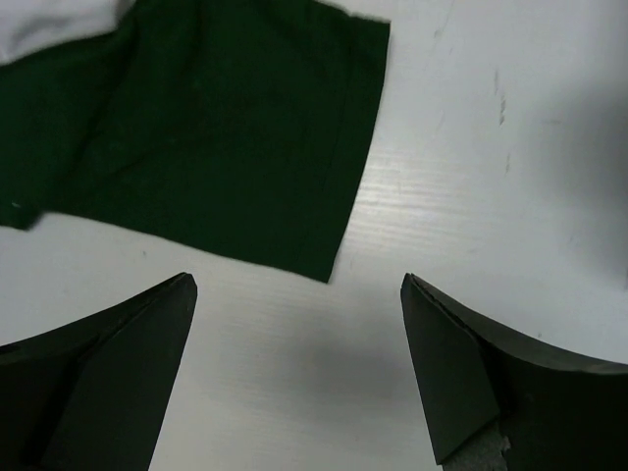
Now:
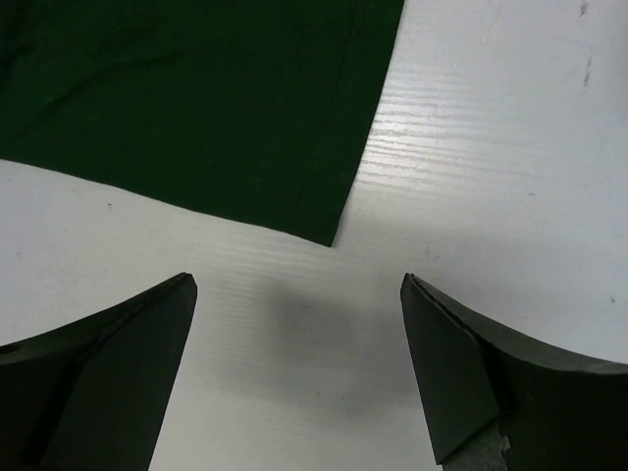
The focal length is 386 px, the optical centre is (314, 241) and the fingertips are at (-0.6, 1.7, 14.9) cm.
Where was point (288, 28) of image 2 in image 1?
[293, 122]
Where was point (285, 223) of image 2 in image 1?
[290, 263]
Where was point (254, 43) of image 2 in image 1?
[268, 131]
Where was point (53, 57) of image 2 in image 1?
[119, 139]
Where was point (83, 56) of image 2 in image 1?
[142, 138]
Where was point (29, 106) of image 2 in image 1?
[97, 175]
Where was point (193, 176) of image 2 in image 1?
[219, 228]
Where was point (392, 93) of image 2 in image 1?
[367, 174]
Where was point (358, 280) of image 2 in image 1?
[347, 314]
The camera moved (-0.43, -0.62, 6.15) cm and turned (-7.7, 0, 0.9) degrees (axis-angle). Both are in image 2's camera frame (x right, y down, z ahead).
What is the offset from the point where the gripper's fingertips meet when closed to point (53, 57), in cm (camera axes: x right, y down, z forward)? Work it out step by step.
Same point in image 1: (119, 139)
Lens distortion: small
Without the rotation = (119, 139) rotated by (7.7, 0, -0.9) degrees = (108, 84)
Shift in x = 108 − 53 = 55 px
Pixels from centre = 108 − 314 = -206 px
Depth = (focal length × move right − pixels from centre × move ahead) ÷ shift = (386 × (-0.43) − (-206) × 6.15) ÷ 55 = (-165.98 − (-1266.9)) ÷ 55 = 1100.92 ÷ 55 = 20.0 cm
Right of the camera ≈ -13.7 cm
Down from the camera ≈ -9.7 cm
From the fingertips = (right, down, depth) − fingertips = (-13.7, -9.7, 20.0) − (-0.6, 1.7, 14.9) = (-13.1, -11.4, 5.1) cm
Between the fingers? no
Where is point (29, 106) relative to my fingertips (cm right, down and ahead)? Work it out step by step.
Same point in image 1: (97, 175)
Lens distortion: small
Without the rotation = (97, 175) rotated by (7.7, 0, -0.9) degrees = (89, 124)
Shift in x = 89 − 29 = 60 px
Pixels from centre = 89 − 314 = -225 px
Depth = (focal length × move right − pixels from centre × move ahead) ÷ shift = (386 × (-0.43) − (-225) × 6.15) ÷ 60 = (-165.98 − (-1383.75)) ÷ 60 = 1217.77 ÷ 60 = 20.3 cm
Right of the camera ≈ -15.2 cm
Down from the camera ≈ -7.2 cm
From the fingertips = (right, down, depth) − fingertips = (-15.2, -7.2, 20.3) − (-0.6, 1.7, 14.9) = (-14.6, -8.9, 5.4) cm
Between the fingers? no
